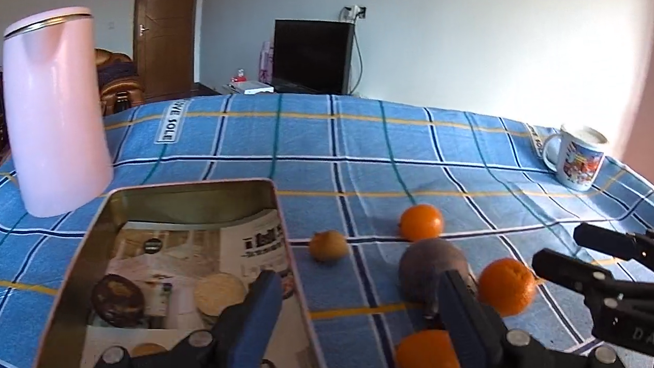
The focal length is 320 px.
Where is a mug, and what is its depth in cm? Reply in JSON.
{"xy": [578, 157], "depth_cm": 43.0}
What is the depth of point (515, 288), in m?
0.200
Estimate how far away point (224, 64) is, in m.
3.095
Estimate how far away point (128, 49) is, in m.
2.879
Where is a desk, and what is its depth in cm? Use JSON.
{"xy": [368, 152], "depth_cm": 42.7}
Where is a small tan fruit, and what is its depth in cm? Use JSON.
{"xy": [328, 245], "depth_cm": 23.9}
